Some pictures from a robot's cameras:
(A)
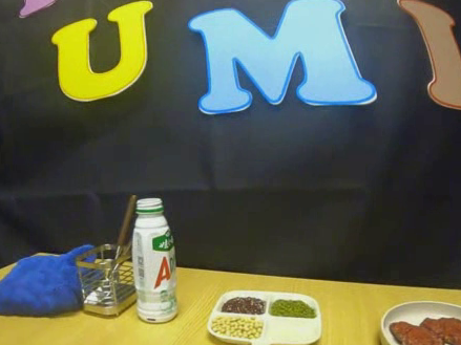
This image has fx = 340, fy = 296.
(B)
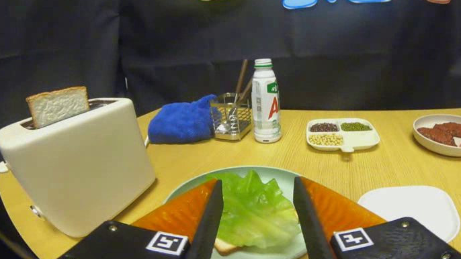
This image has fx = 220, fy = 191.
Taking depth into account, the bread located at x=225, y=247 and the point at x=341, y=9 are 67 centimetres apart.
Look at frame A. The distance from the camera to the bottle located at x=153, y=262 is 44 centimetres.
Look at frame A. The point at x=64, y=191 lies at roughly 79 centimetres from the camera.
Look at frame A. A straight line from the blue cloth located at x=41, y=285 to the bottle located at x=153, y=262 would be 21 centimetres long.
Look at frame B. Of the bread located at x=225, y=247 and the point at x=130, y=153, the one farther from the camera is the point at x=130, y=153.
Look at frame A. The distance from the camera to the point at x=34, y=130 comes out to 82 centimetres.
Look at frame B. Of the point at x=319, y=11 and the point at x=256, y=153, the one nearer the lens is the point at x=256, y=153.
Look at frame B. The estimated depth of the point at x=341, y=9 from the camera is 47 centimetres.
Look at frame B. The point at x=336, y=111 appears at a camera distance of 59 centimetres.
